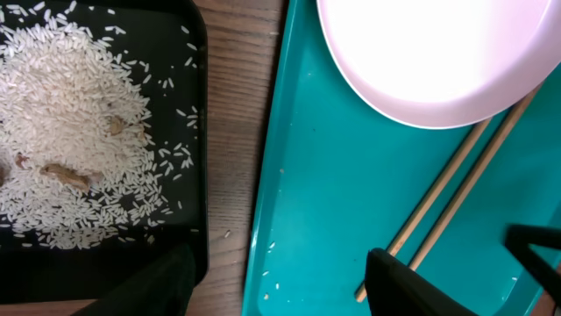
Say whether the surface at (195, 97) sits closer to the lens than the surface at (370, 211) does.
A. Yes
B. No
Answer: A
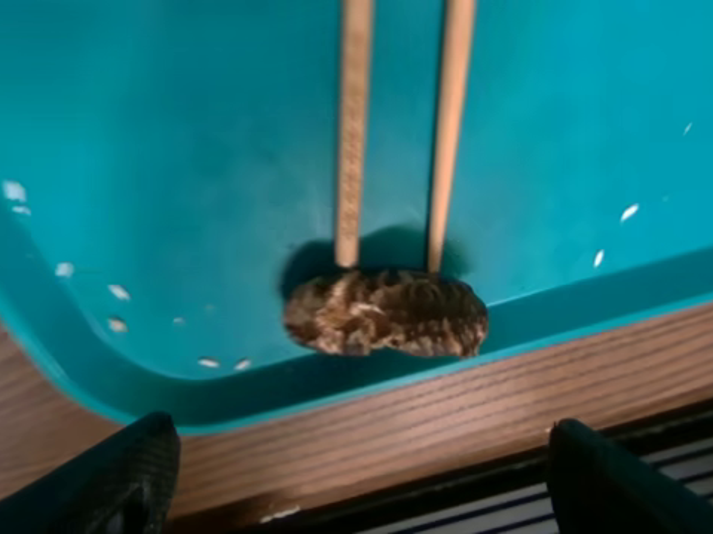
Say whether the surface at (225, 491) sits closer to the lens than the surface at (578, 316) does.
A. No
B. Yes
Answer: A
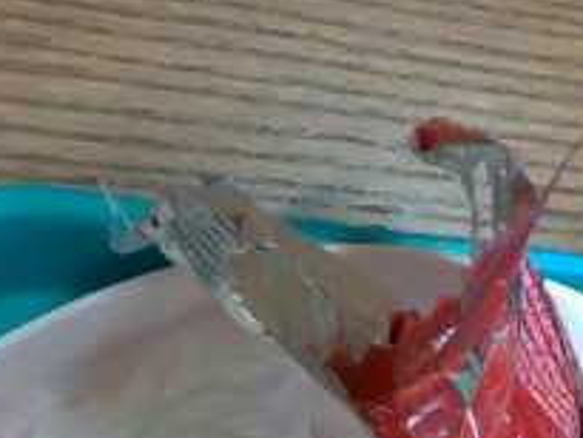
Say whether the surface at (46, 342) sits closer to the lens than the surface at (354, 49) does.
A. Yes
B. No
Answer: A
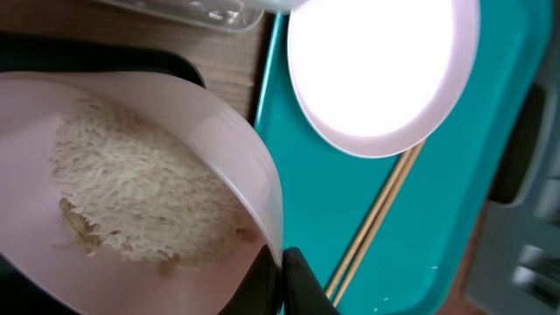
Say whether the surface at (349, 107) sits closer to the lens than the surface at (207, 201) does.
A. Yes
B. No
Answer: B
